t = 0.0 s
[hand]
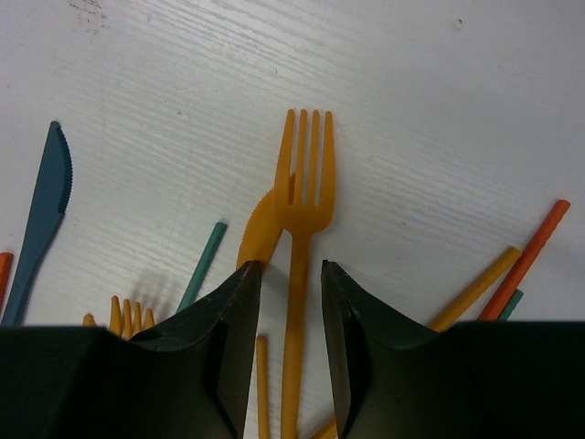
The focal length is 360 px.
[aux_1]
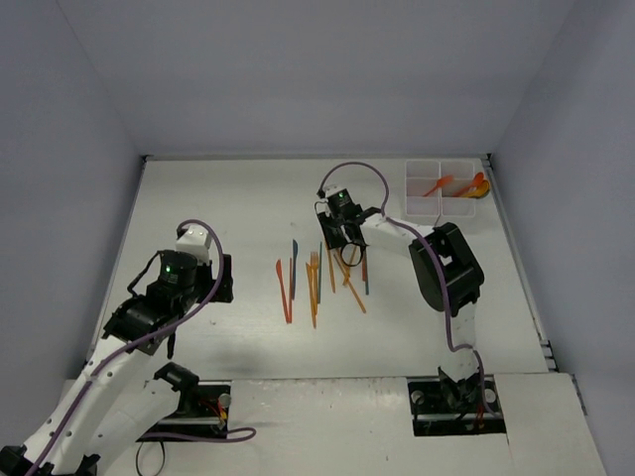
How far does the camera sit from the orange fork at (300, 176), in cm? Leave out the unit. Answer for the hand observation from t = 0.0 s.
14.2
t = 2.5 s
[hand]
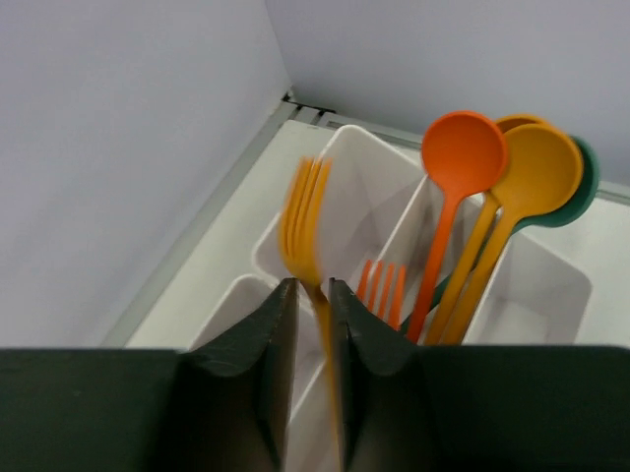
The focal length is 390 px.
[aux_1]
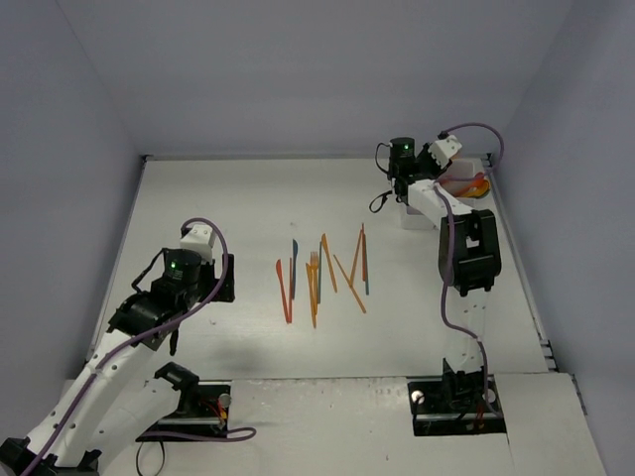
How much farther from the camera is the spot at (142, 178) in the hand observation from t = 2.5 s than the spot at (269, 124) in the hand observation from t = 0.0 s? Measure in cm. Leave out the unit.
18.3
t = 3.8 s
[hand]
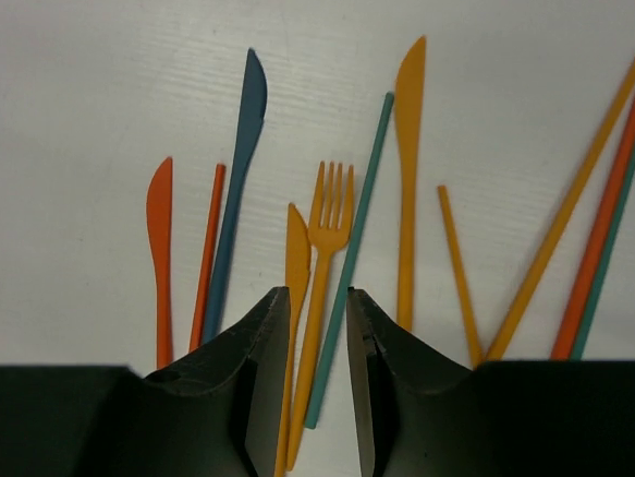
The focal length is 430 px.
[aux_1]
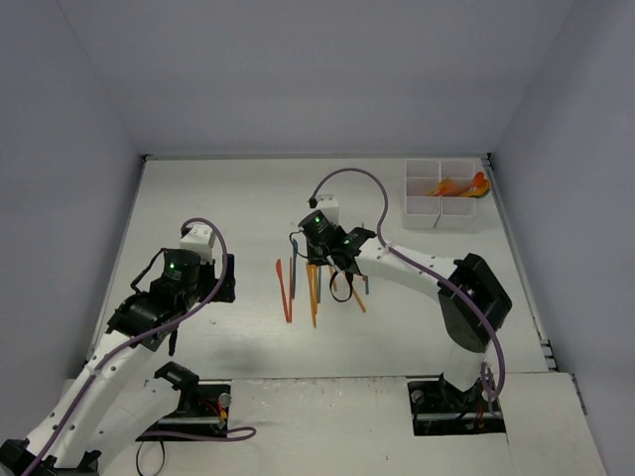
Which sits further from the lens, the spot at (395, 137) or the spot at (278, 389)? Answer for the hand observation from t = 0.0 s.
spot at (278, 389)
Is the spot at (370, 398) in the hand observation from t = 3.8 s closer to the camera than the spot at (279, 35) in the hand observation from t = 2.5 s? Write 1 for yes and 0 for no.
1
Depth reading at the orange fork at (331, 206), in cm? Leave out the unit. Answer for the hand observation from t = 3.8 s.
23.0
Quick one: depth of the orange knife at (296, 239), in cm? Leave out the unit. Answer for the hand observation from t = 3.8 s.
23.4
